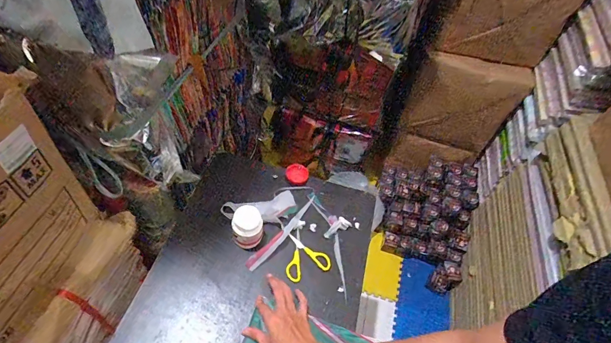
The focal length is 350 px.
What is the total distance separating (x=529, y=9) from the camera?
4.044 feet

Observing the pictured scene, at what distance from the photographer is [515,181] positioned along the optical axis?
1190 millimetres

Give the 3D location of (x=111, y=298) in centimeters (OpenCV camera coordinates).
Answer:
(-44.6, 29.3, 78.4)

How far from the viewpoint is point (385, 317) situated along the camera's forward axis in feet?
4.464

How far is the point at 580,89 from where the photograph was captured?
995 mm

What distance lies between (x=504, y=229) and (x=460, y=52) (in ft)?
2.109

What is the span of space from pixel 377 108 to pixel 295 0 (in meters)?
0.503

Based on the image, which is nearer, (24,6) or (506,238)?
(24,6)

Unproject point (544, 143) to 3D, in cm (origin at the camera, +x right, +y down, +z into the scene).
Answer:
(70.8, -8.4, 104.6)

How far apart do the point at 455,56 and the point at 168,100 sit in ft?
3.226

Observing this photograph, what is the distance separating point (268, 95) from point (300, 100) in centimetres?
13.5

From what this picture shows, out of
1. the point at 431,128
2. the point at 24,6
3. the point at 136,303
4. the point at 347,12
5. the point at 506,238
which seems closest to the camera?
the point at 24,6

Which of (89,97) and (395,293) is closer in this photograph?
(89,97)

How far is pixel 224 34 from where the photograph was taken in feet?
2.942

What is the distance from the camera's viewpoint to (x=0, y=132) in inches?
17.46

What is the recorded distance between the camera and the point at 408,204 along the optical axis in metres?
1.462

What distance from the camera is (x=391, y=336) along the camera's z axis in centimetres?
130.2

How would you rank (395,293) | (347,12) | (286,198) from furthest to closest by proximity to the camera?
(395,293), (347,12), (286,198)

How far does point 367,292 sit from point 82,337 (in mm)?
1002

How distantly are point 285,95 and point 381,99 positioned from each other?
0.368m

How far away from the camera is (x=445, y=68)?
1.275 m

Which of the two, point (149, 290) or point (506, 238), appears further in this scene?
point (506, 238)

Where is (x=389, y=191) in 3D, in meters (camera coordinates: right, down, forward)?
(0.371, 0.088, 1.546)
